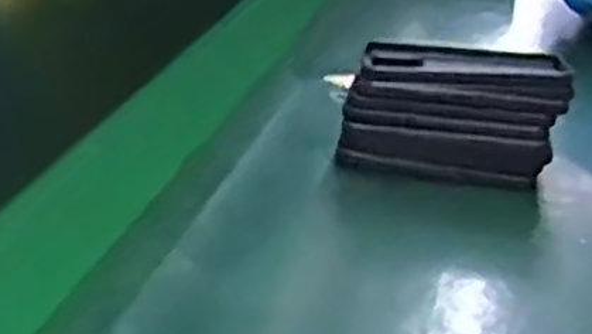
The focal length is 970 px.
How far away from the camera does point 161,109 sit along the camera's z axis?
0.734 m

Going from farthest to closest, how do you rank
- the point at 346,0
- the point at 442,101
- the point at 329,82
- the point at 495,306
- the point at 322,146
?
the point at 346,0, the point at 329,82, the point at 322,146, the point at 442,101, the point at 495,306

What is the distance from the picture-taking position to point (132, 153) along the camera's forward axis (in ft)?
2.444

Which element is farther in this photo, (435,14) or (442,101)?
(435,14)

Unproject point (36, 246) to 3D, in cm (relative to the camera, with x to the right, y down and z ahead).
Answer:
(-20.1, 6.2, 76.4)

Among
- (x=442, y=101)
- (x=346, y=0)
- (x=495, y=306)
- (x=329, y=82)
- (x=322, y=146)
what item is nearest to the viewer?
(x=495, y=306)

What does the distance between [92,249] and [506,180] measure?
33.4cm

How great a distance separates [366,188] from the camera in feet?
2.616

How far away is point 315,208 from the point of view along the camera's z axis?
31.13 inches

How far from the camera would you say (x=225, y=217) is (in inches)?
28.01

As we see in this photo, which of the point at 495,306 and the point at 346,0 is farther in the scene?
the point at 346,0

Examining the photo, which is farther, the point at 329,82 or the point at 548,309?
the point at 329,82

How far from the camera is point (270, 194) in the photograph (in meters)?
0.765

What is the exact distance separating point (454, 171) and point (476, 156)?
0.022 m

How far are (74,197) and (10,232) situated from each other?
5.8cm

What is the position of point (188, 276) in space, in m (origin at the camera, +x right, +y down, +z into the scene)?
(-0.072, 0.074, 0.658)

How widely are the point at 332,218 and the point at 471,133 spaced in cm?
13.2

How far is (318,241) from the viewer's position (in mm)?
772

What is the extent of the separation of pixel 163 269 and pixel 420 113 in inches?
9.73

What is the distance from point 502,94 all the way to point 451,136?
2.10 inches

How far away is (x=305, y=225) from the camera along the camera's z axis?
0.775 metres

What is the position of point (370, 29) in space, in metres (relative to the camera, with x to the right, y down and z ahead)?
(0.124, -0.227, 1.597)

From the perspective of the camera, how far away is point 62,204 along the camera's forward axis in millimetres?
760
